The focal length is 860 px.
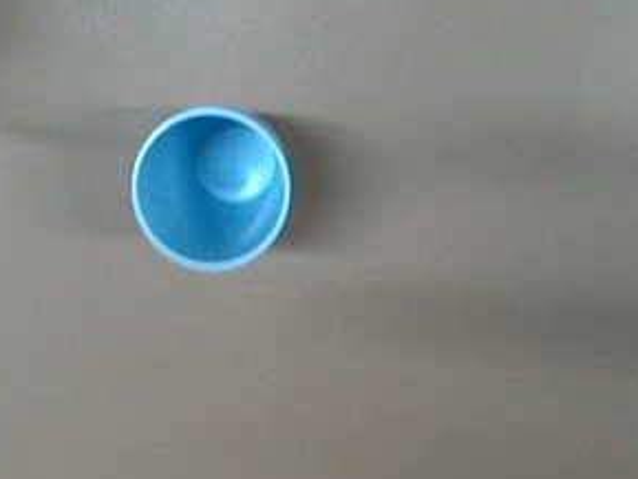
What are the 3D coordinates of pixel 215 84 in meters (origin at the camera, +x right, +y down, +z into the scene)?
(-0.062, -0.091, 0.508)

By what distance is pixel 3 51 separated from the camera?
1.657 ft

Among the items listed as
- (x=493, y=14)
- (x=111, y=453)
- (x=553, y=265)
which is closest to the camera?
(x=493, y=14)

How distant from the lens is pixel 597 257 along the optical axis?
0.53 meters

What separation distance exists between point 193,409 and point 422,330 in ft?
0.52

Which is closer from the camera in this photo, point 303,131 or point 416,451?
point 303,131

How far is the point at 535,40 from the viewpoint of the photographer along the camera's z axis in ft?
1.63

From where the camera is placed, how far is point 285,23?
1.634 ft

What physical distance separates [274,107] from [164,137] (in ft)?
0.29

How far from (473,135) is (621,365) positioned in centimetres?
17.2

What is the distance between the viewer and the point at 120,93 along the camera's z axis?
51.0cm

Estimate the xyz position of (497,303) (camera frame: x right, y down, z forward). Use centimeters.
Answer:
(10.9, 4.0, 53.3)

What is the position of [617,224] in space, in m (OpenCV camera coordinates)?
(0.176, -0.009, 0.520)

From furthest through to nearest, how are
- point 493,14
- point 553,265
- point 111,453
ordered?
point 111,453
point 553,265
point 493,14

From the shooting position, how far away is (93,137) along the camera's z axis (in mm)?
516

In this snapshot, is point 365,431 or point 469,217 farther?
point 365,431

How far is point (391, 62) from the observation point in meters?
0.50

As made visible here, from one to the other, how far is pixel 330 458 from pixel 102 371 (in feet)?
0.52

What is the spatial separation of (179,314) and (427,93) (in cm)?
20.4

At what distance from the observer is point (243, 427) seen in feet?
1.82

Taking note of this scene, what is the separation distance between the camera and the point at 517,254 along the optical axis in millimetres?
526

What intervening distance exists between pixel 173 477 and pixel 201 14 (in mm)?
301

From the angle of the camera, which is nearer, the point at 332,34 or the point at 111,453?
the point at 332,34
